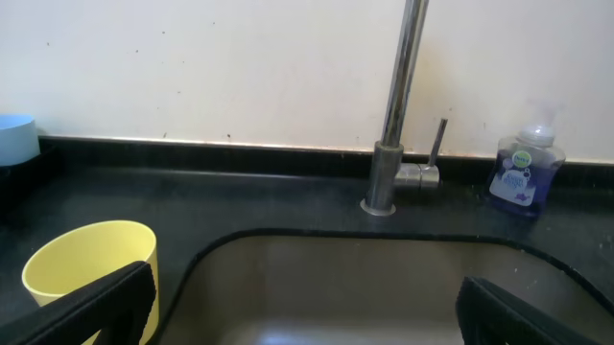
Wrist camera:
Query: If the yellow cup @ (94, 249) were pulled directly toward the faucet @ (393, 173), would it move to the left or right in the image?
Result: right
Query: Reading the photo right to left like a line of Arabic text, do you come to the blue soap bottle @ (530, 159) before or after the photo's centre?
Result: before
Query: Would a depth camera at this viewpoint give the yellow cup @ (94, 249) a greater depth reading than the blue soap bottle @ (530, 159)?
Result: no
Query: Suppose a light puff of air blows the faucet @ (393, 173) slightly toward the camera's right. Do the faucet @ (393, 173) and the blue soap bottle @ (530, 159) end up further apart or closer together?
Result: closer together
Query: Scanning the photo bottom row first and moving up, which gets encountered earlier, the blue soap bottle @ (530, 159) or the yellow cup @ (94, 249)?
Result: the yellow cup
Query: Subtracting the camera distance of the blue soap bottle @ (530, 159) from that of the yellow cup @ (94, 249), is the result negative or positive?
Result: negative
